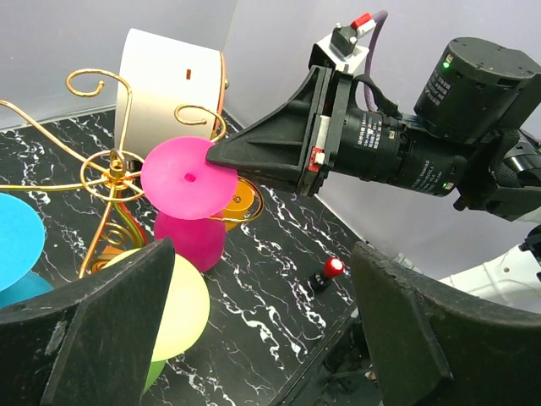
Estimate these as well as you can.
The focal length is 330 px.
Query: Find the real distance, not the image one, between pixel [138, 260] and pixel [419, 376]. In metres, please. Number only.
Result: 0.092
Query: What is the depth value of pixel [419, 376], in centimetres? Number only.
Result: 8.2
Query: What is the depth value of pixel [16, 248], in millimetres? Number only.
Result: 190
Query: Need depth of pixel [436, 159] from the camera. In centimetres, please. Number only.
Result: 25.6
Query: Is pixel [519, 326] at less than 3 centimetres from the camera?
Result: no
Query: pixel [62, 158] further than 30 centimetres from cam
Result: yes
